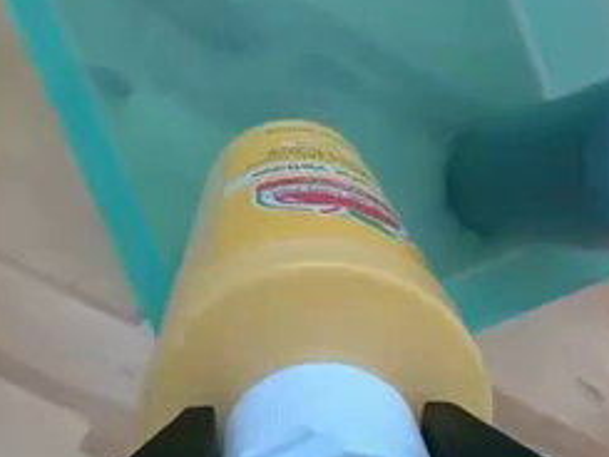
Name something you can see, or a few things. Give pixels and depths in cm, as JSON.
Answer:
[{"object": "yellow paint bottle", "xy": [302, 279], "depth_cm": 10.4}]

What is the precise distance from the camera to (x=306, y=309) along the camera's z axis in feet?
0.344

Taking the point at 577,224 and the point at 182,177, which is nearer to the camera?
the point at 577,224

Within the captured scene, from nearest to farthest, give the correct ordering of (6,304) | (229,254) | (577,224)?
(229,254) < (577,224) < (6,304)

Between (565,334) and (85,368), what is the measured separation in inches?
7.96

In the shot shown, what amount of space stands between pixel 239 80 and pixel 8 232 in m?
0.112

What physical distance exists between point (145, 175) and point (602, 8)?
7.78 inches

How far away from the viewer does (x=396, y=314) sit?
4.20 inches

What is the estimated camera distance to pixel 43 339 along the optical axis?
12.80 inches

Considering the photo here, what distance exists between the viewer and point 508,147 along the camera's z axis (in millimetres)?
270

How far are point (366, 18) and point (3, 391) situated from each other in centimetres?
21.2

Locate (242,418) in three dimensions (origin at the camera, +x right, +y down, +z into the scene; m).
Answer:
(-0.007, 0.023, 0.094)

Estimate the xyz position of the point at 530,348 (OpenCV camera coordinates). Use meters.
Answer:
(0.095, 0.051, 0.344)

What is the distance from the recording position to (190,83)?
0.330m

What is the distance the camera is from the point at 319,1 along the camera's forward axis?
334mm

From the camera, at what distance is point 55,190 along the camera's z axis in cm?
32.5

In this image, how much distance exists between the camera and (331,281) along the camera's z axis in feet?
0.345

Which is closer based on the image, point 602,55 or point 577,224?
point 577,224
